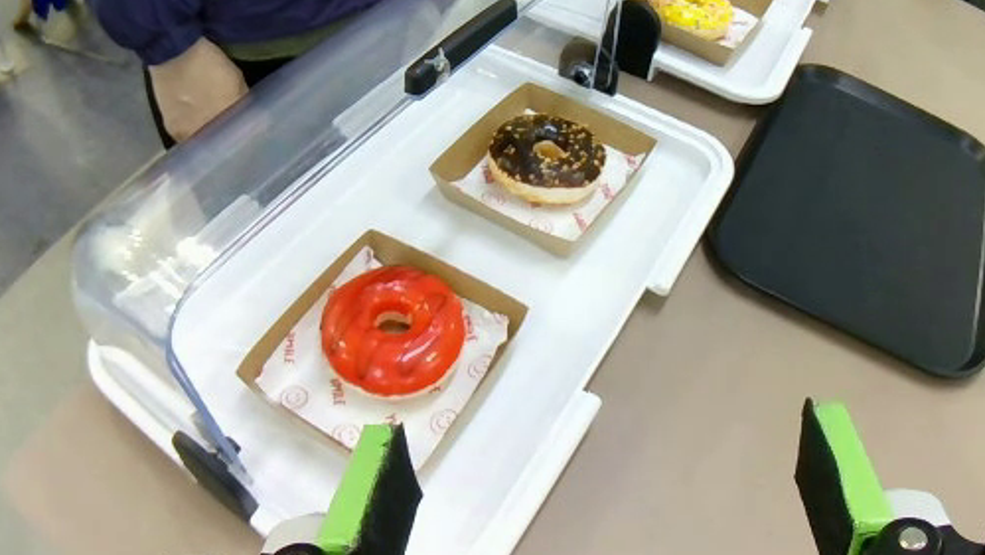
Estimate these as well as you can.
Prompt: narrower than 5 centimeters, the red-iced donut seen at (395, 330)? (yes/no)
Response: No.

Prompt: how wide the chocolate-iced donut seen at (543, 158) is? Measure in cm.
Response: About 9.0 centimeters.

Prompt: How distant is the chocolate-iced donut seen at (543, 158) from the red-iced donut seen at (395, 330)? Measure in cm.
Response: About 19.1 centimeters.

